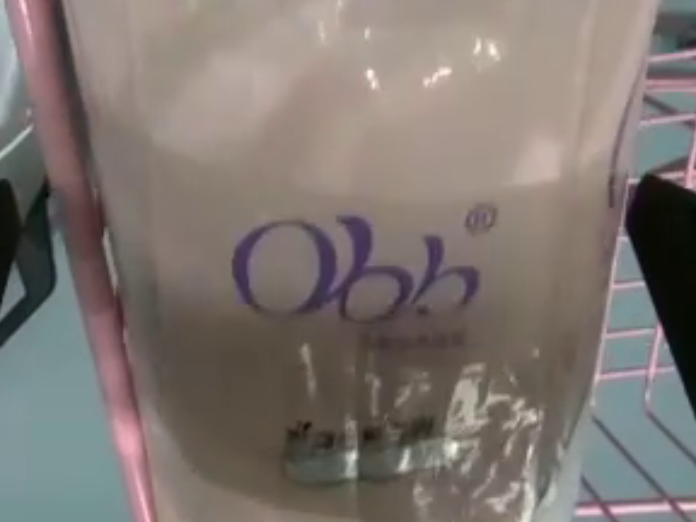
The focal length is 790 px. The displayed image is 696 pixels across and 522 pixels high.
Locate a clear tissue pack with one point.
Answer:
(356,93)

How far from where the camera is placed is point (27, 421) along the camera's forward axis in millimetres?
933

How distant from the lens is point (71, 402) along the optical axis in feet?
3.033

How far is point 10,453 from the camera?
3.146ft

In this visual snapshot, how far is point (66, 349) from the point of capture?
880 millimetres

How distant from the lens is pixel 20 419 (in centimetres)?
92.9

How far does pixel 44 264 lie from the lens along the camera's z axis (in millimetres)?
687
